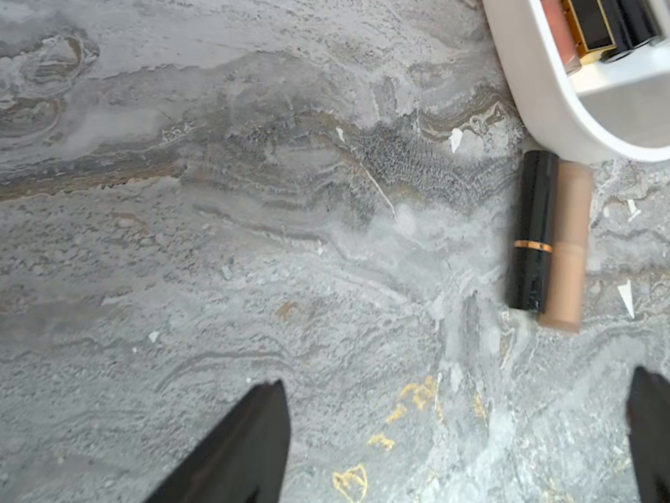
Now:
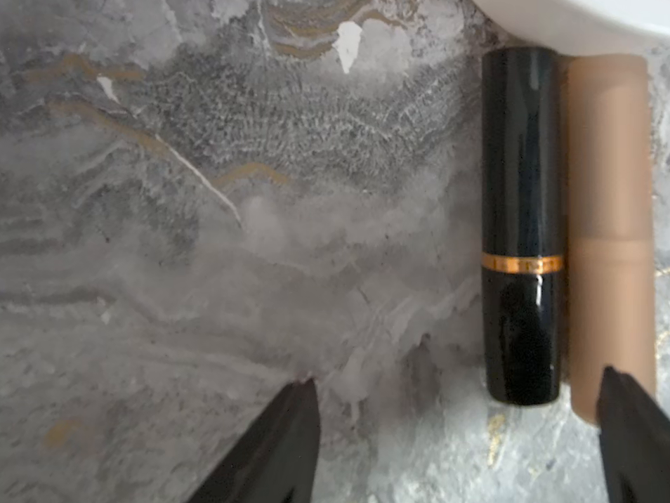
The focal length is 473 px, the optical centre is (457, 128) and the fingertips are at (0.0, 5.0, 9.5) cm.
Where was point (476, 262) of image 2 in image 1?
[504, 257]
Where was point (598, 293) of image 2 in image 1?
[565, 270]
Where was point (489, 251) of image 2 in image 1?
[518, 245]
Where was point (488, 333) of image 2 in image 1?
[512, 286]
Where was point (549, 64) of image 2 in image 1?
[555, 161]
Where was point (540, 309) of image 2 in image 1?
[542, 269]
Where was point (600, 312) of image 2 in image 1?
[564, 279]
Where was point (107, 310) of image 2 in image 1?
[321, 247]
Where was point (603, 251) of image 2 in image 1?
[569, 249]
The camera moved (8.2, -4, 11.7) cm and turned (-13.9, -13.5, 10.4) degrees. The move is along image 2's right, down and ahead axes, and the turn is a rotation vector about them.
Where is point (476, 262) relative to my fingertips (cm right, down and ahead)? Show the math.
Same point in image 1: (504, 257)
Lens distortion: small
With the camera's turn undone = (504, 257) rotated by (13.9, 13.5, -10.4) degrees = (631, 122)
Disparity in x = 631 - 476 = 155 px
Pixels from centre = 631 - 457 = 174 px
Depth = (focal length * move right - pixels from centre * move ahead) / disparity = (473 * 8.2 - 174 * 11.7) / 155 = (3878.6 - 2035.8) / 155 = 1842.8 / 155 = 11.9 cm
Right of the camera ≈ 0.5 cm
Down from the camera ≈ 3.1 cm
From the fingertips = (right, down, depth) - fingertips = (0.5, 3.1, 11.9) - (0.0, 5.0, 9.5) = (0.5, -1.9, 2.4) cm
Is that point where the fingertips would close? no
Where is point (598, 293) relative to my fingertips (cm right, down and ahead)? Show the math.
Same point in image 1: (565, 270)
Lens distortion: small
With the camera's turn undone = (565, 270) rotated by (13.9, 13.5, -10.4) degrees = (700, 125)
Disparity in y = 125 - 293 = -168 px
Pixels from centre = 125 - 128 = -3 px
Depth = (focal length * move down - pixels from centre * move ahead) / disparity = (473 * (-4) - (-3) * 11.7) / (-168) = (-1892 - (-35.1)) / (-168) = -1856.9 / (-168) = 11.1 cm
Right of the camera ≈ 3.3 cm
Down from the camera ≈ 3.6 cm
From the fingertips = (right, down, depth) - fingertips = (3.3, 3.6, 11.1) - (0.0, 5.0, 9.5) = (3.3, -1.4, 1.6) cm
Is that point where the fingertips would close? no
